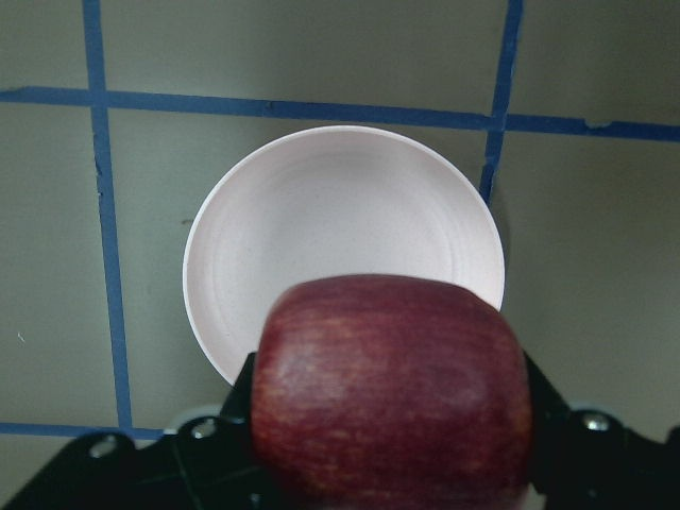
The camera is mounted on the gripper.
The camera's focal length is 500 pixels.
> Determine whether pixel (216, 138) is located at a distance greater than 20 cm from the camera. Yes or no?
yes
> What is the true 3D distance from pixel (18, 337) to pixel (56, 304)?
Approximately 3.9 cm.
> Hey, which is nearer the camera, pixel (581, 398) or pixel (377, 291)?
Pixel (377, 291).
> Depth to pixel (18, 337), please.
It's about 34.1 cm away.
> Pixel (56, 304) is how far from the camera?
I'd estimate 33.4 cm.
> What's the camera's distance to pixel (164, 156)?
About 30.6 cm.
